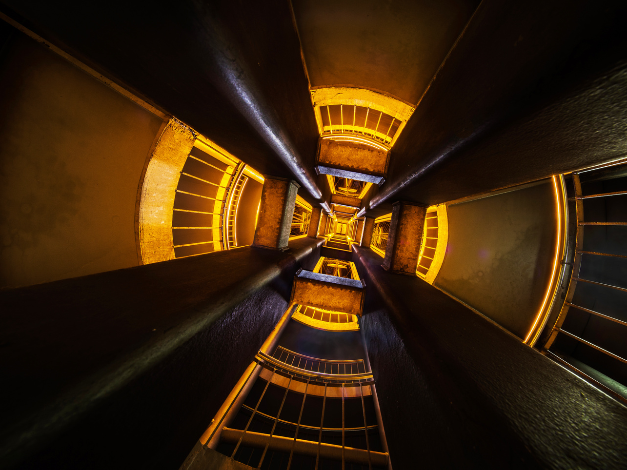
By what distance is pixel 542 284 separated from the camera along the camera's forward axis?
2594 mm

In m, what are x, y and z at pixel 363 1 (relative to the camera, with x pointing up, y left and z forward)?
(2.25, -0.52, 2.09)

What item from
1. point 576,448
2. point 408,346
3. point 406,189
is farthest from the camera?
point 406,189

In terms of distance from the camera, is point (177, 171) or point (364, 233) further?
point (364, 233)

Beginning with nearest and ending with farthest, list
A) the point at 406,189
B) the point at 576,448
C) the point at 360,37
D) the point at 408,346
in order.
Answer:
the point at 576,448
the point at 408,346
the point at 360,37
the point at 406,189

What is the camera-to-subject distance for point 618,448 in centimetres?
82

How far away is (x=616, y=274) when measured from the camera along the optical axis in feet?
8.72

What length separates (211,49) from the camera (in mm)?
1378

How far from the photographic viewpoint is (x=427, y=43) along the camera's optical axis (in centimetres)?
219

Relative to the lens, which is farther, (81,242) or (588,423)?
(81,242)

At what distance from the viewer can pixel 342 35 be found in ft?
7.87

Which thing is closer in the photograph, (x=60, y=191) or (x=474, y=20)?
(x=474, y=20)

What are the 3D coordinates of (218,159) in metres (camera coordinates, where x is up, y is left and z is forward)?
(1.77, 2.11, 5.65)

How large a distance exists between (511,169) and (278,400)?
8606 millimetres

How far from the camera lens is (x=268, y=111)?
205 cm

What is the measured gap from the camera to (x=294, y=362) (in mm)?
9020

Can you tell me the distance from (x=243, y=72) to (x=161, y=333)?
1706 millimetres

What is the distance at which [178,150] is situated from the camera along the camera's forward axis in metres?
4.25

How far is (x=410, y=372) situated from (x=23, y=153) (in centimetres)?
515

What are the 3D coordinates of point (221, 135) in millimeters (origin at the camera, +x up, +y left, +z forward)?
(1019, 888, 2465)

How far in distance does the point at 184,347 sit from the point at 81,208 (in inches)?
149

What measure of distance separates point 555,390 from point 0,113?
607 centimetres

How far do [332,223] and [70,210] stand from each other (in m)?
15.9
